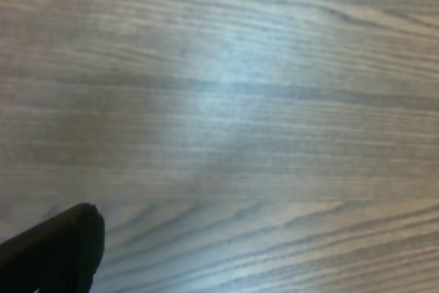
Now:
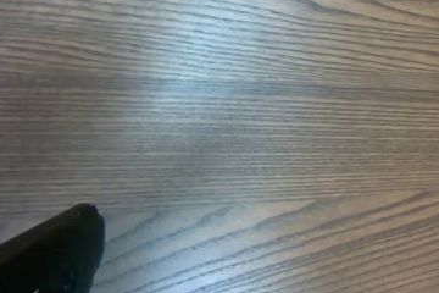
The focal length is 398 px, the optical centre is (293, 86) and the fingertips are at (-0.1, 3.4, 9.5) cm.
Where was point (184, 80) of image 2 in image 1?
[225, 83]
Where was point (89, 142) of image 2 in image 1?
[140, 136]
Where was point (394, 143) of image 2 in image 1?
[422, 150]
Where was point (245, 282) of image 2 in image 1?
[276, 278]
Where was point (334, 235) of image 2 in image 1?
[363, 237]
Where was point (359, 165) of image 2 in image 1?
[387, 170]
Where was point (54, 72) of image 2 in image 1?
[113, 72]
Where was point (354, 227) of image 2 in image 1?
[382, 231]
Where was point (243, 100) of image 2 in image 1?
[278, 103]
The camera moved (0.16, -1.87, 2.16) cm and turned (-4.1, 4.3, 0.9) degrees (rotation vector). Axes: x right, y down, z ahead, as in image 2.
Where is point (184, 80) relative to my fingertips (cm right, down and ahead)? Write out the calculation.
In image 1: (225, 83)
Lens distortion: small
Without the rotation = (225, 83) rotated by (4.1, -4.3, -0.9) degrees = (193, 55)
Parallax in y = 55 - 80 = -25 px
Pixels from centre = 55 - 86 = -31 px
Depth = (focal length × move down - pixels from centre × move ahead) / parallax = (398 × (-1.87) - (-31) × 2.16) / (-25) = (-744.26 - (-66.96)) / (-25) = -677.3 / (-25) = 27.1 cm
Right of the camera = (x - centre x) × depth / focal length = (184 - 293) × 27.1 / 398 = -7.4 cm
Down from the camera = (y - centre y) × depth / focal length = (80 - 86) × 27.1 / 398 = -0.4 cm
Offset = (right, down, depth) - fingertips = (-7.4, -0.4, 27.1) - (-0.1, 3.4, 9.5) = (-7.3, -3.8, 17.6) cm
Between the fingers? no
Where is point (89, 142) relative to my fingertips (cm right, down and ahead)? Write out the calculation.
In image 1: (140, 136)
Lens distortion: small
Without the rotation = (140, 136) rotated by (4.1, -4.3, -0.9) degrees = (106, 111)
Parallax in y = 111 - 142 = -31 px
Pixels from centre = 111 - 86 = 25 px
Depth = (focal length × move down - pixels from centre × move ahead) / parallax = (398 × (-1.87) - 25 × 2.16) / (-31) = (-744.26 - 54) / (-31) = -798.26 / (-31) = 25.8 cm
Right of the camera ≈ -13.4 cm
Down from the camera ≈ 3.7 cm
Offset = (right, down, depth) - fingertips = (-13.4, 3.7, 25.8) - (-0.1, 3.4, 9.5) = (-13.3, 0.3, 16.3) cm
Between the fingers? no
